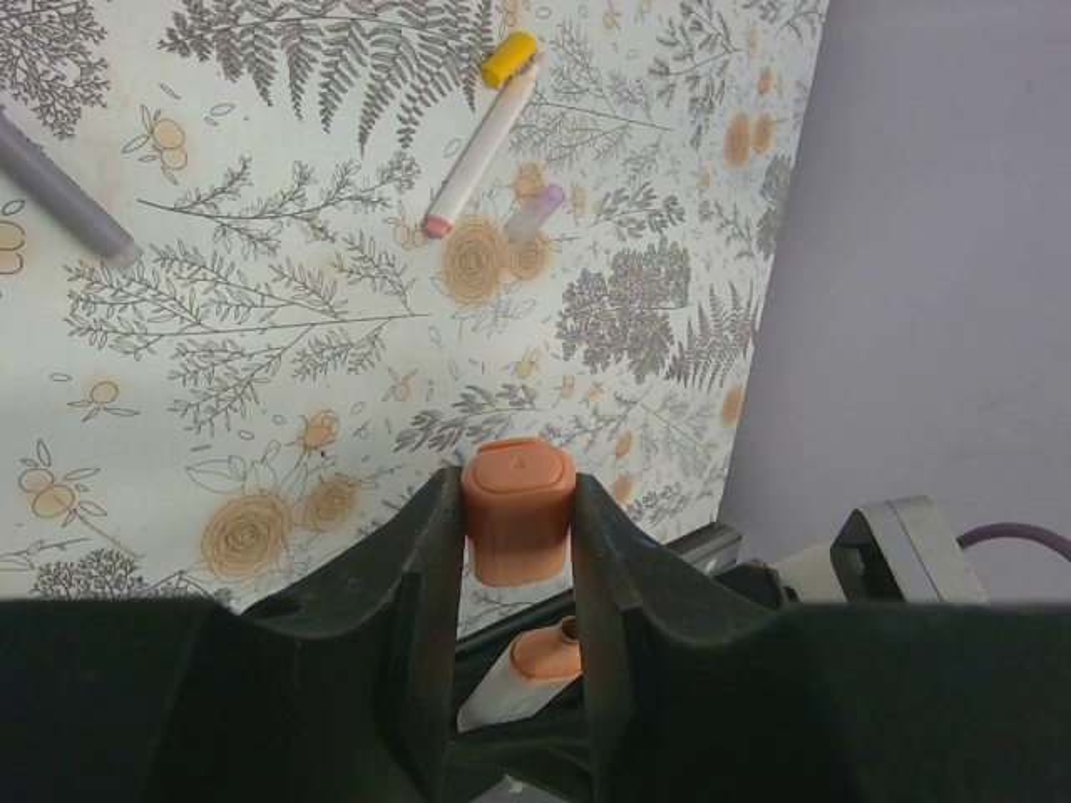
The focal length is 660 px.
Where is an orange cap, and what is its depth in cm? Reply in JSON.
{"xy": [519, 484], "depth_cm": 13.8}
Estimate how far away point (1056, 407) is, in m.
0.510
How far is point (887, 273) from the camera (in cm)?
58.1
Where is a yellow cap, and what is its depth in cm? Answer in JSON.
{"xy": [514, 51], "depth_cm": 31.5}
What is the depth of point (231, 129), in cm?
24.0
